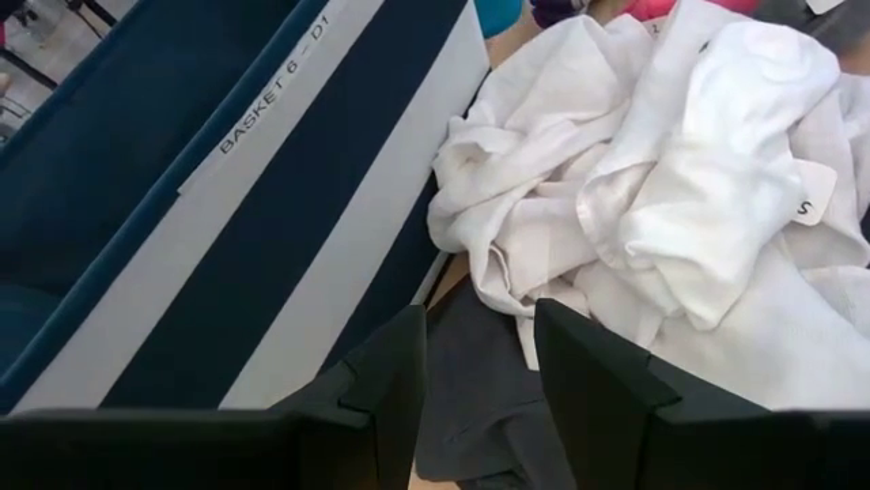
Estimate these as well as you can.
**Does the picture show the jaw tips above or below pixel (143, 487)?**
Above.

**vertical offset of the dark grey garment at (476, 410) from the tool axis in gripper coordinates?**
0.150 m down.

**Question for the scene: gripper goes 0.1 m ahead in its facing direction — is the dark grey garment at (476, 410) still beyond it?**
Yep.

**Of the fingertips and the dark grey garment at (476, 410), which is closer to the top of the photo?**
The fingertips.

